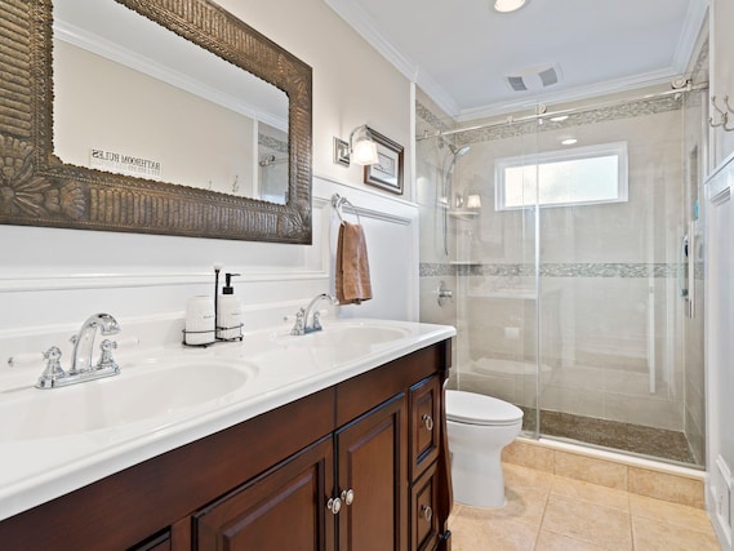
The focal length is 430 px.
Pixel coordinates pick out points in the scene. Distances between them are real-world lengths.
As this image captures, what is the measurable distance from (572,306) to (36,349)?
9.70 ft

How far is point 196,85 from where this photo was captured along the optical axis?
128cm

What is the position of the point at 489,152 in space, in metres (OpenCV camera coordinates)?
(0.88, -0.89, 3.12)

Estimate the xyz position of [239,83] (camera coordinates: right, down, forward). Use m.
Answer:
(-0.43, -0.65, 1.42)

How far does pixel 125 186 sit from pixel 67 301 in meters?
0.31

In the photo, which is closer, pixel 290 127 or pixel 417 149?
pixel 290 127

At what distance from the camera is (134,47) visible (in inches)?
43.9

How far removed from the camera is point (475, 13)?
210 cm

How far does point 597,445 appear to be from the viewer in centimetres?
249

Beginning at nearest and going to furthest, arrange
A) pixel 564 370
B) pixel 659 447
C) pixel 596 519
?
pixel 596 519 < pixel 659 447 < pixel 564 370

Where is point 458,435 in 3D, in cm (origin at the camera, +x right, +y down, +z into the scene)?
(44, 78, 209)

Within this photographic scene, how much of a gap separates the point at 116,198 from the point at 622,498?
2587 millimetres

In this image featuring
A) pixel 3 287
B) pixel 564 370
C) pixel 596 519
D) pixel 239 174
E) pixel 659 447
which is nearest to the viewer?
pixel 3 287

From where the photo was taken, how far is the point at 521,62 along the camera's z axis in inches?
102

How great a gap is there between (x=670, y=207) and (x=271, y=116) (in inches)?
98.5

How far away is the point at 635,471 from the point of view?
88.8 inches

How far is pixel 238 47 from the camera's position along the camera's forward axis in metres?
1.40

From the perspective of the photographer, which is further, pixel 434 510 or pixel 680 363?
pixel 680 363

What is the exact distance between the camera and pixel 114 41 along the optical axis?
1.07 m

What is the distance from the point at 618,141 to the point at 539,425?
190 cm

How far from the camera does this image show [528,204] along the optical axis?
9.79 feet

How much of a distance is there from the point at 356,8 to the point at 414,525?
2167mm
